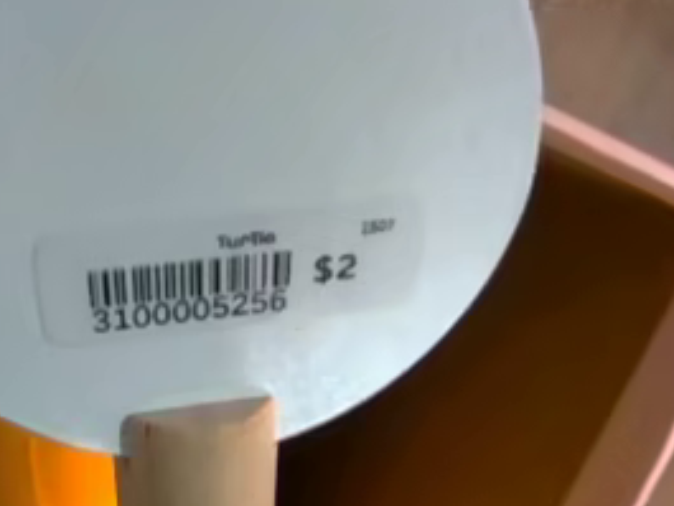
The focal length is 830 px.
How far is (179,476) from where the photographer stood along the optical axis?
73mm

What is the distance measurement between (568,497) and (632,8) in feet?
0.459

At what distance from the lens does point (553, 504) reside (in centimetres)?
13.1

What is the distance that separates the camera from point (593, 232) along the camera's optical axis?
0.465 ft

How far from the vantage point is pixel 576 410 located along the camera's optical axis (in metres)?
0.134

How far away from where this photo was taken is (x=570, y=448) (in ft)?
0.433

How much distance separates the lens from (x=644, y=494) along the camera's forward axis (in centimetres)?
12.1

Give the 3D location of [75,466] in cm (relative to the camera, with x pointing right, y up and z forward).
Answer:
(-4.3, -3.5, 13.1)

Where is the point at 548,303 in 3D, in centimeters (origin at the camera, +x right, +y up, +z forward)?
(3.5, -0.9, 14.7)

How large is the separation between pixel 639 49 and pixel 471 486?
0.131 meters

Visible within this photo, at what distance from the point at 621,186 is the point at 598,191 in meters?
0.019

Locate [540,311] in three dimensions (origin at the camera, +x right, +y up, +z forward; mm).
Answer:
(34, -10, 148)

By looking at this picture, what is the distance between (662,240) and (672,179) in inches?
0.98

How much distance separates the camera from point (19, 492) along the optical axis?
13.1 centimetres

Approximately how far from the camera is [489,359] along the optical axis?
0.515ft

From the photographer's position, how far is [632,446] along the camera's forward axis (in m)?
0.124
